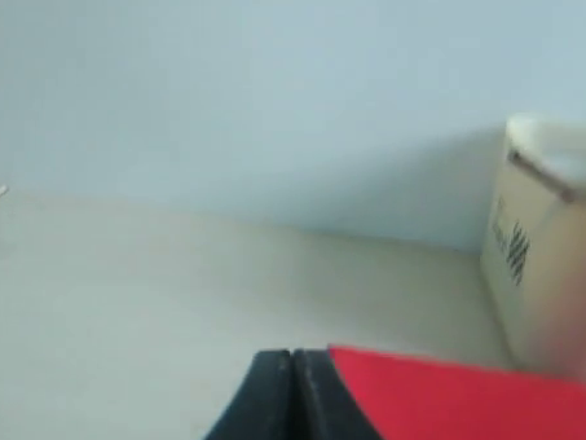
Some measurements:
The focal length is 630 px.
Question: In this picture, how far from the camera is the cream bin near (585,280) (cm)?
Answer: 44.6cm

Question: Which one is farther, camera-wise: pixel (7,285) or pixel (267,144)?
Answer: pixel (267,144)

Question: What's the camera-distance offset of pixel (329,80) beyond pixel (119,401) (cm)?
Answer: 20.4cm

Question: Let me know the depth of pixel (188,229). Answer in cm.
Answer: 65.7cm

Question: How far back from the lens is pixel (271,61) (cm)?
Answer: 61.8cm

